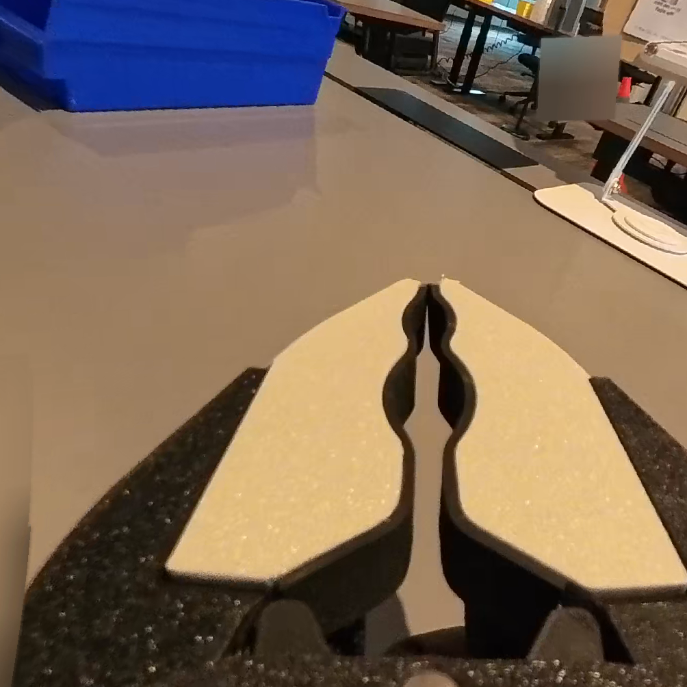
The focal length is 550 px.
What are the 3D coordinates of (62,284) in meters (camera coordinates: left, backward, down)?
(0.127, -0.282, -0.030)

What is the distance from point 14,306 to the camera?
0.26 metres

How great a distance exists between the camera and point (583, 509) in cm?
6.7

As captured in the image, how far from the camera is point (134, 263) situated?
307 mm

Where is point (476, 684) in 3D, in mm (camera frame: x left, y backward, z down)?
(-13, -50, 31)

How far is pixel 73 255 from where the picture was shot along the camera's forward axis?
0.30 meters

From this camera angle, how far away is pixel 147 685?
0.06 m

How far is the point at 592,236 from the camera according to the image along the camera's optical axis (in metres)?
0.49

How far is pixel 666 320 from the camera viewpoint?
1.277ft

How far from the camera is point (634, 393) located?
30.5 centimetres

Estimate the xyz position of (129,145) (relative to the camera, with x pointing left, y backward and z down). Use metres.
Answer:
(0.147, -0.420, -0.145)

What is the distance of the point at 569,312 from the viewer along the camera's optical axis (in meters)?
0.37
